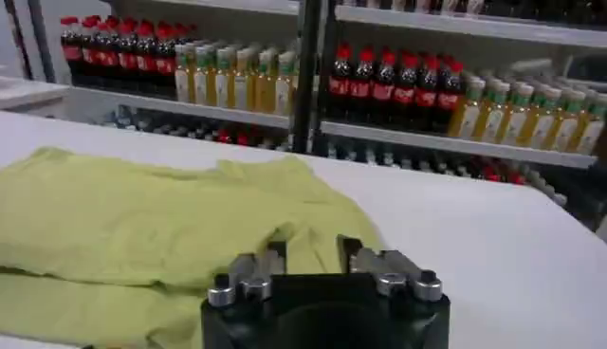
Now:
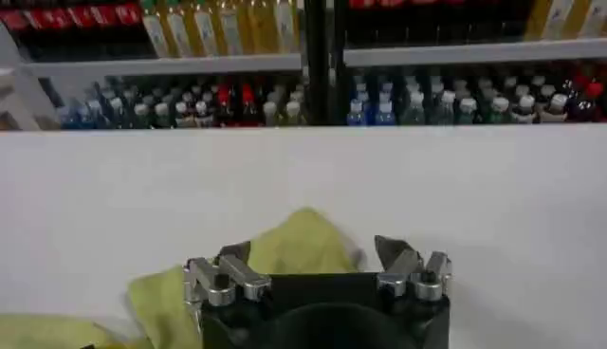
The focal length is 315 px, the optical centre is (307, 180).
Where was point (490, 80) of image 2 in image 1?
[428, 162]
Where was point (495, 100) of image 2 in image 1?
hidden
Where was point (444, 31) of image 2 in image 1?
[394, 121]
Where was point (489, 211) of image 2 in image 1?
[380, 201]
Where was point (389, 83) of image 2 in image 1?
[354, 153]
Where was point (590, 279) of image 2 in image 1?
[416, 228]
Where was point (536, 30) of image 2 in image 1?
[454, 132]
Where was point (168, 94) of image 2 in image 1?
[175, 130]
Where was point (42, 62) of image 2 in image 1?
[81, 86]
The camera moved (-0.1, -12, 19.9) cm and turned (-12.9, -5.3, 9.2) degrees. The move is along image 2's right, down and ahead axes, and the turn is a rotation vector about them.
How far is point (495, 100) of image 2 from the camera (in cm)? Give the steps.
Match in image 1: hidden, so can't triangulate
Estimated depth ≈ 84.3 cm
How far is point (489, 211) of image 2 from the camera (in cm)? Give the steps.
Match in image 1: (380, 201)
Lens distortion: small
Without the rotation = (380, 201) rotated by (12.9, 5.3, -9.2) degrees = (410, 115)
Parallax in y = 115 − 211 = -96 px
Pixels from centre = 115 − 180 = -65 px
Depth = (focal length × move down − pixels from centre × move ahead) / parallax = (315 × (-12) − (-65) × 19.9) / (-96) = (-3780 − (-1293.5)) / (-96) = -2486.5 / (-96) = 25.9 cm
